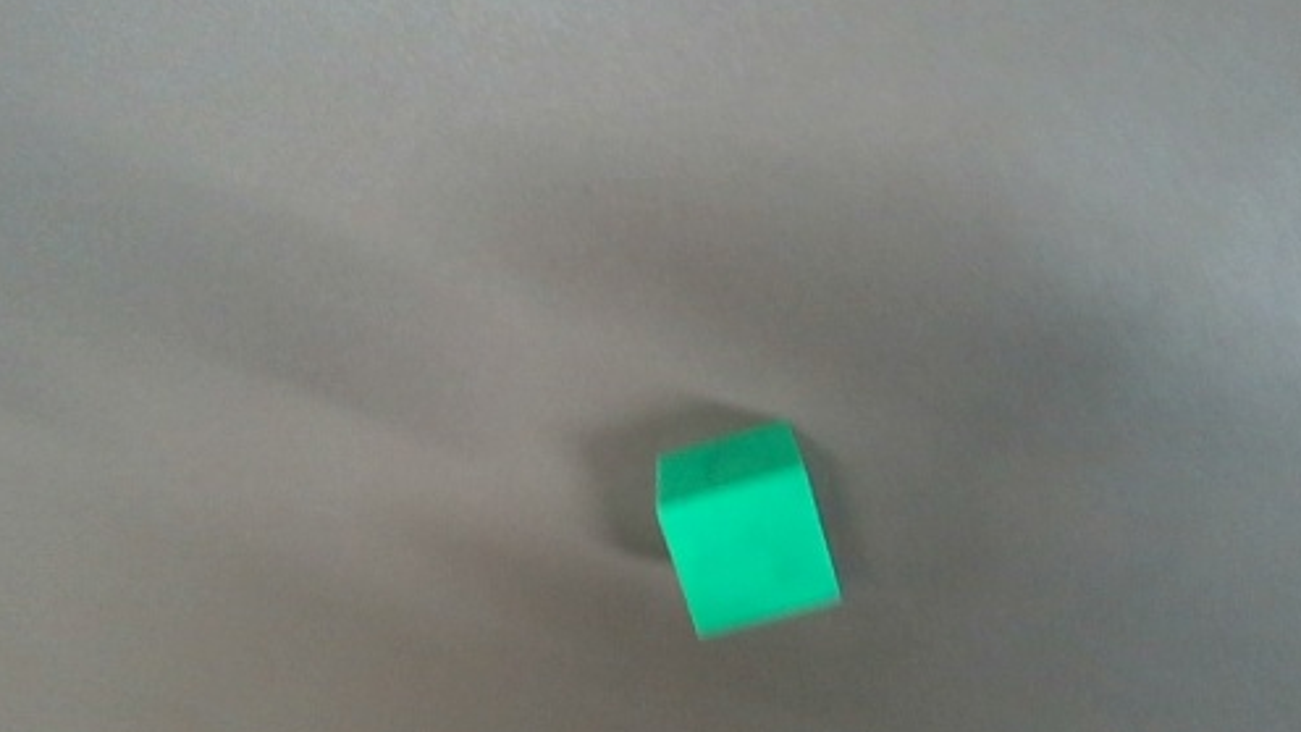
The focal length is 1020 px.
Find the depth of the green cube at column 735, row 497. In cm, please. approx. 22.0 centimeters
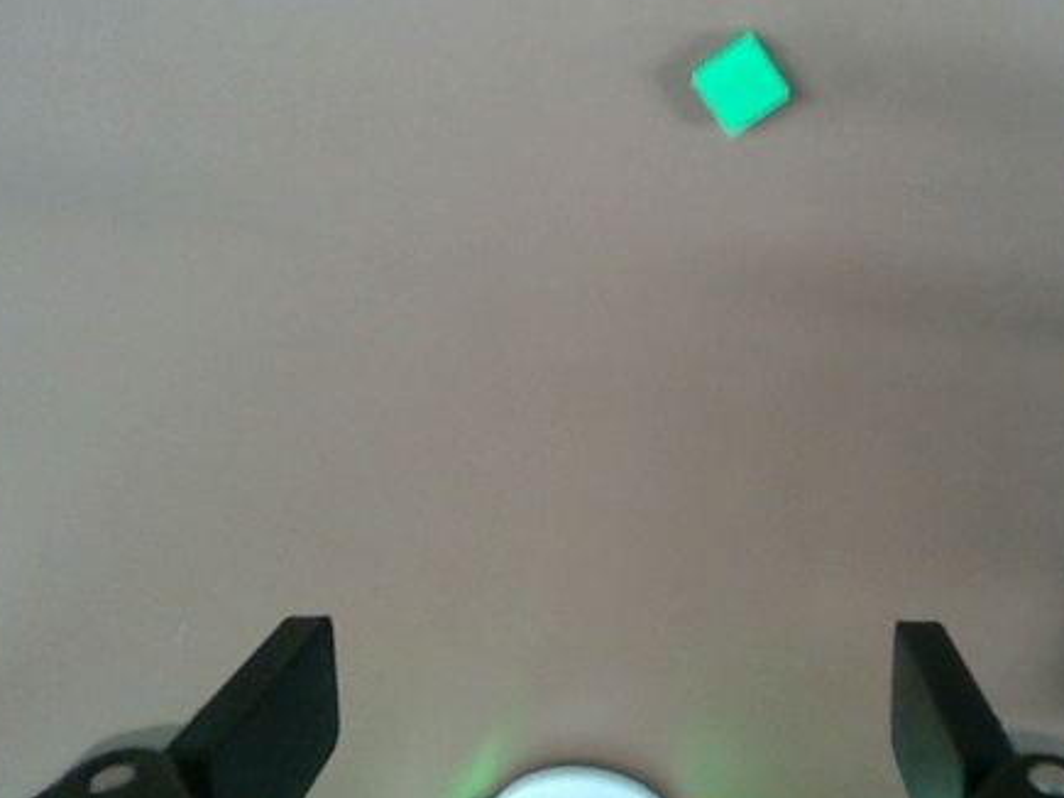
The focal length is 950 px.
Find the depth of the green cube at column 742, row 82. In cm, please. approx. 46.0 centimeters
